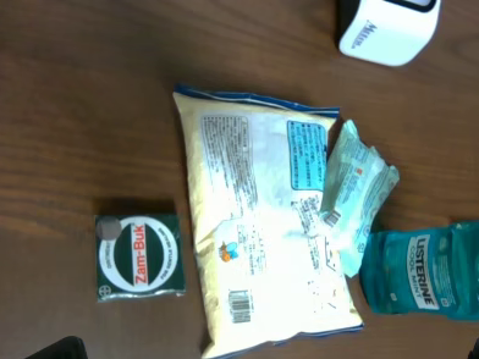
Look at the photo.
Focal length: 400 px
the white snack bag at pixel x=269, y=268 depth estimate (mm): 307
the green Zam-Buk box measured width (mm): 59
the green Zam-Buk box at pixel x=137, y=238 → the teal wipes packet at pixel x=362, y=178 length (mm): 200
